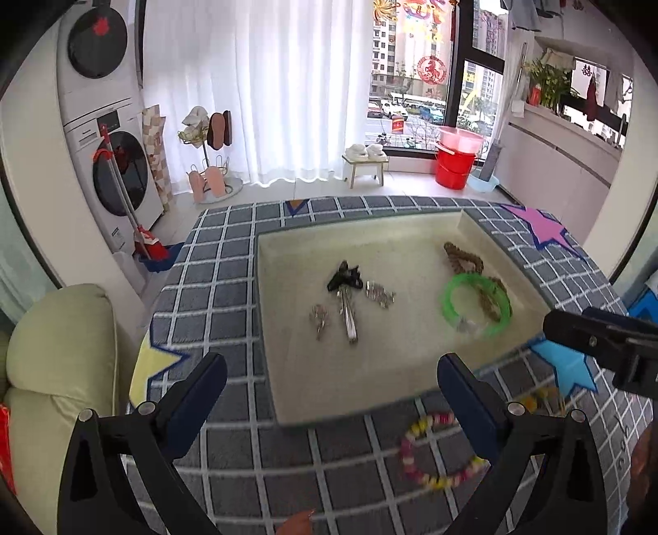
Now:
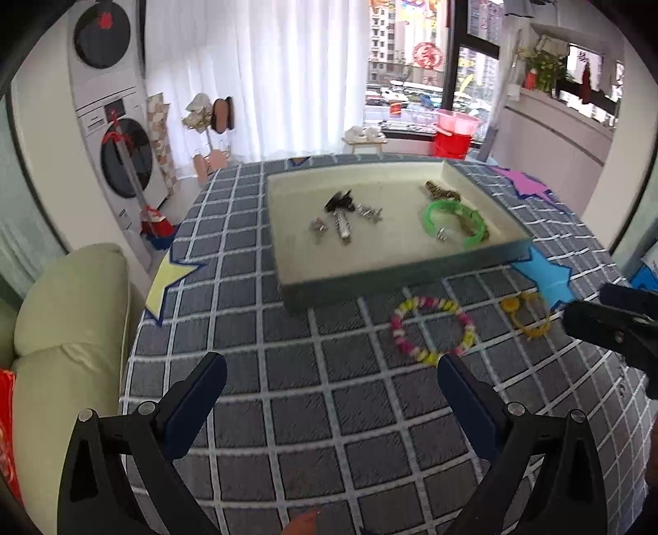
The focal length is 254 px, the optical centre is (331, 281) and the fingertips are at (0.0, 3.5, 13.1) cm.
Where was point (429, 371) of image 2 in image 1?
[436, 495]
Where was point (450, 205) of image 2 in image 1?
[472, 278]
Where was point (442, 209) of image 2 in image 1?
[462, 283]
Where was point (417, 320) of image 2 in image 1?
[429, 440]
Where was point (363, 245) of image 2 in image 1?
[372, 343]
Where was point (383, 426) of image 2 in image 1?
out of view
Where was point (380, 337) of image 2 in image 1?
[388, 465]
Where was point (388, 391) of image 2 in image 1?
[392, 517]
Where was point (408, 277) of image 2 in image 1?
[423, 390]
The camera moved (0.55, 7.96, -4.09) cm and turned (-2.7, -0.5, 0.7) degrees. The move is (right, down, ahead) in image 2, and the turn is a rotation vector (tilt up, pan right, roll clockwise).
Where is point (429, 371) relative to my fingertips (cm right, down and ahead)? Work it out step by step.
In image 1: (436, 495)
Lens distortion: too large to triangulate
Estimated depth ≈ 17.0 cm
Right of the camera ≈ 7.3 cm
Down from the camera ≈ 6.6 cm
From the fingertips = (right, down, depth) - fingertips = (7.3, 6.6, 17.0) - (0.0, 3.5, 13.1) = (7.3, 3.1, 3.9) cm
Between the fingers? no
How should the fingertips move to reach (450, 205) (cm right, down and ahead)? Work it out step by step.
In image 1: (472, 278)
Lens distortion: too large to triangulate
Estimated depth ≈ 28.7 cm
Right of the camera ≈ 15.1 cm
Down from the camera ≈ -9.6 cm
From the fingertips = (right, down, depth) - fingertips = (15.1, -9.6, 28.7) - (0.0, 3.5, 13.1) = (15.1, -13.1, 15.6) cm
Between the fingers? no
